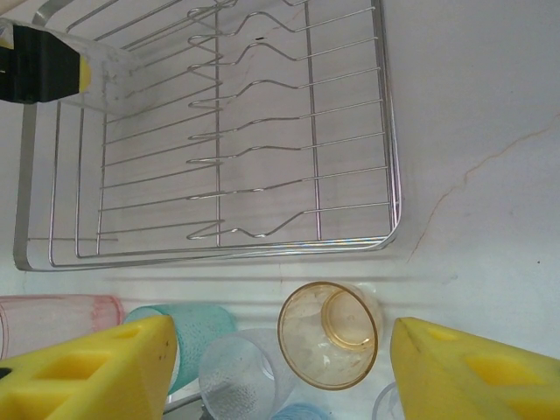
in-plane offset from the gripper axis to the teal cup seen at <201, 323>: 7 cm to the left, 15 cm down
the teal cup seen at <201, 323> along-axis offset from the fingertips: 16 cm
